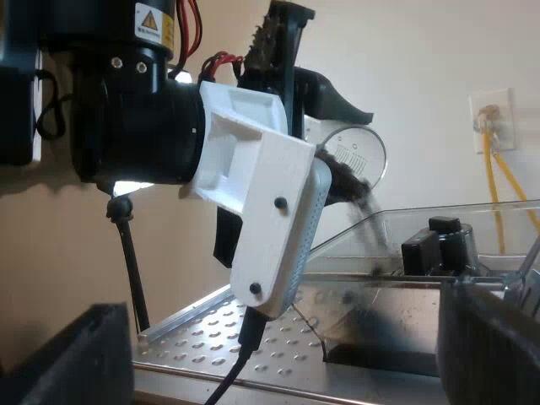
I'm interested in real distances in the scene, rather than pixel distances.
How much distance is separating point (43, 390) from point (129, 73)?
8.20 inches

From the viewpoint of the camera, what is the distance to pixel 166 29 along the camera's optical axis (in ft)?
0.86

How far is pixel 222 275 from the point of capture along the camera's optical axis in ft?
4.65

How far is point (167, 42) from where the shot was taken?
0.867ft

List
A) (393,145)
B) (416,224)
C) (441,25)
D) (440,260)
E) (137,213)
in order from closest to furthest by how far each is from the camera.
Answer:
1. (440,260)
2. (416,224)
3. (441,25)
4. (393,145)
5. (137,213)

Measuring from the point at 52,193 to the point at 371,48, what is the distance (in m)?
1.23

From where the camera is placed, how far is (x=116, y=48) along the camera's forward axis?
25.0 cm

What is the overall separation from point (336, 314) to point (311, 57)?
3.148 feet

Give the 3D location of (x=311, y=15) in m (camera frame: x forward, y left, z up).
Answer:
(0.300, -0.020, 0.114)

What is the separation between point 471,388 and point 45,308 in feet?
6.90

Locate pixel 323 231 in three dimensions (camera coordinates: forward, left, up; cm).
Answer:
(123.5, -11.0, -4.7)

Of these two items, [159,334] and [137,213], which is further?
[137,213]

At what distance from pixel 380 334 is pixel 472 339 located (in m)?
0.20

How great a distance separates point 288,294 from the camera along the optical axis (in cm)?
25.5

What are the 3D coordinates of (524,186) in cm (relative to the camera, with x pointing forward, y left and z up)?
(98.1, -46.5, 4.9)

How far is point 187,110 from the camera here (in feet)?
0.89

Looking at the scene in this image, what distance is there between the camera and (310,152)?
23.2 cm

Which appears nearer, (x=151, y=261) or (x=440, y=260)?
(x=440, y=260)

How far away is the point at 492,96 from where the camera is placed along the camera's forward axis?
0.98 metres

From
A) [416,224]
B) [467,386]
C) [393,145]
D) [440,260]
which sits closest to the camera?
[467,386]

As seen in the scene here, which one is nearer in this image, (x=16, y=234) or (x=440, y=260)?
(x=440, y=260)

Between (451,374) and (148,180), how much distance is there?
212 mm

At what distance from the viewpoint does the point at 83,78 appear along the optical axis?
0.25 metres
